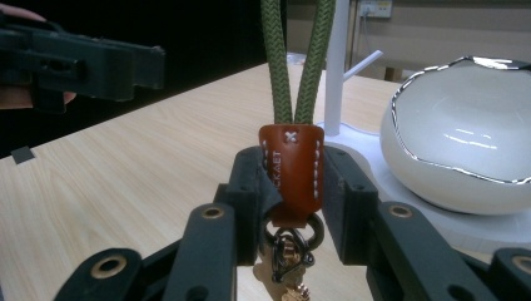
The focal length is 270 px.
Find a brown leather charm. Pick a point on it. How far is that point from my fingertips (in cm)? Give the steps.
Where the fingertips would meet: at (286, 166), depth ≈ 11.2 cm
Brown leather charm: at (289, 141), depth ≈ 8.3 cm
Forward = object depth - fingertip depth = 8.3 - 11.2 = -2.9 cm
Right of the fingertips ≈ -0.1 cm
Down from the fingertips ≈ -0.9 cm
Straight-line distance = √(forward² + right² + down²) = √((-2.9)² + (-0.1)² + (-0.9)²) = 3.0 cm
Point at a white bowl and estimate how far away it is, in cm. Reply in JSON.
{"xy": [456, 134], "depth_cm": 25.8}
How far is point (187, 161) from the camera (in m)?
0.34
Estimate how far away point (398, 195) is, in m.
0.25
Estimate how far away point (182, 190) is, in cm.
29.6
